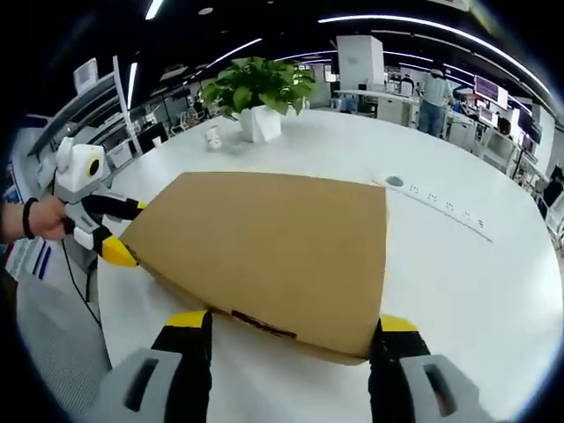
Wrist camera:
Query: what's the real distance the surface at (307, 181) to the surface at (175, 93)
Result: Around 6.788 meters.
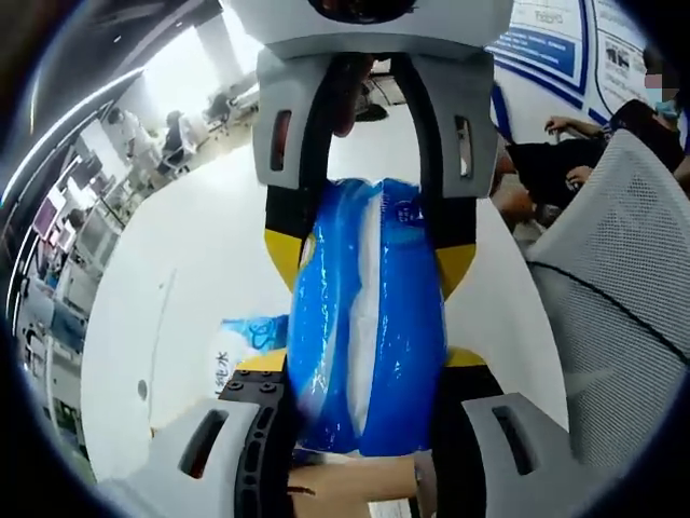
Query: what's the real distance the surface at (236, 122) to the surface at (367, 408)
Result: Around 4.654 meters.
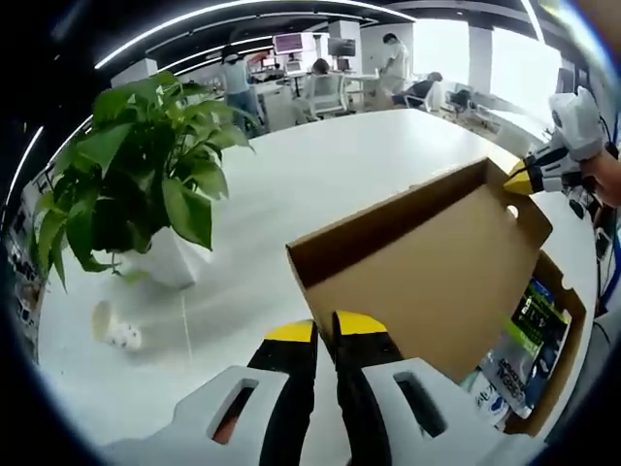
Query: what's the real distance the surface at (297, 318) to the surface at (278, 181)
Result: Around 0.331 meters.
